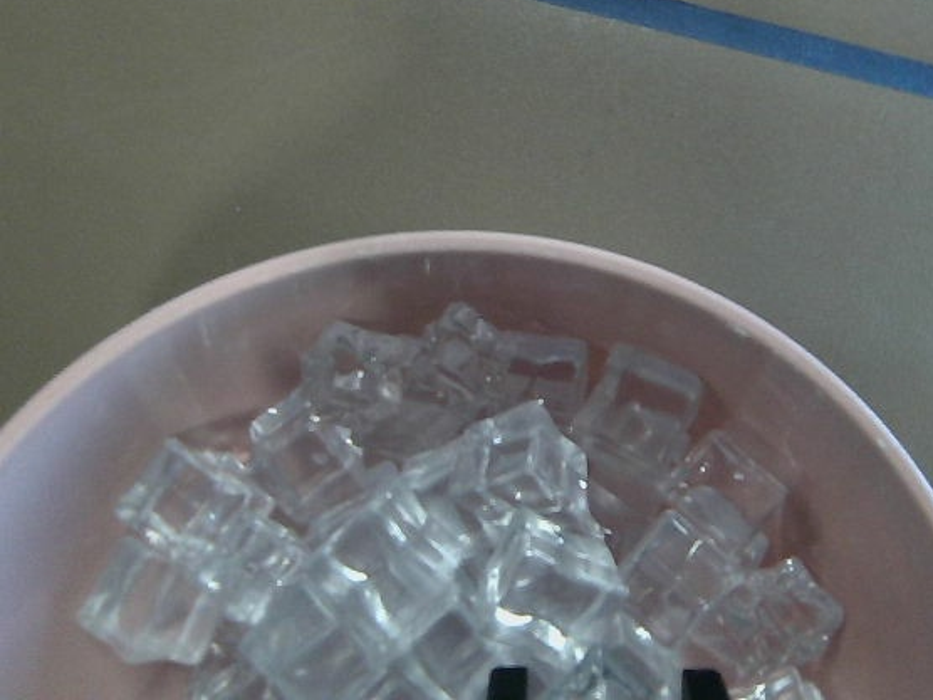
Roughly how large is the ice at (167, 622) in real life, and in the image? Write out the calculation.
Physical span: about 2.9 cm
Opposite edges: (99, 579), (207, 648)
Apparent span = sqrt((207 - 99)^2 + (648 - 579)^2) = 128 px
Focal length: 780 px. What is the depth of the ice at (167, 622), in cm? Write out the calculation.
Depth = focal length * physical span / apparent span = 780 * 2.9 / 128 = 17.7 cm
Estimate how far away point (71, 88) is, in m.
0.22
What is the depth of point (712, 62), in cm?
23.3
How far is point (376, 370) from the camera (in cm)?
18.0
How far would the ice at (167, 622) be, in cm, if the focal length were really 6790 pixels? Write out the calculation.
Depth = focal length * physical span / apparent span = 6790 * 2.9 / 128 = 153.8 cm
